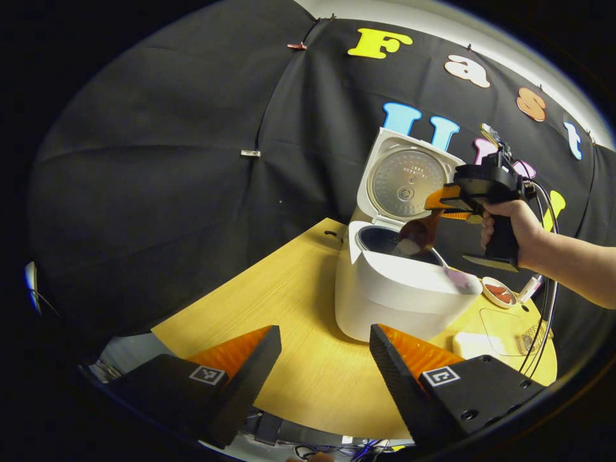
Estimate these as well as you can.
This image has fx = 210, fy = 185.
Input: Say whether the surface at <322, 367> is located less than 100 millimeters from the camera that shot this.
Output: No.
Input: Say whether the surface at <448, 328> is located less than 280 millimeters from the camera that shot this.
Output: No.
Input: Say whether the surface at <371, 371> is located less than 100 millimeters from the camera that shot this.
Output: No.
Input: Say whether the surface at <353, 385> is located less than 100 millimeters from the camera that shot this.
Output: No.
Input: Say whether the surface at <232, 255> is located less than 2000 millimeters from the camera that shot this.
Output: Yes.
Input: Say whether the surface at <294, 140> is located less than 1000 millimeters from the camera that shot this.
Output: Yes.
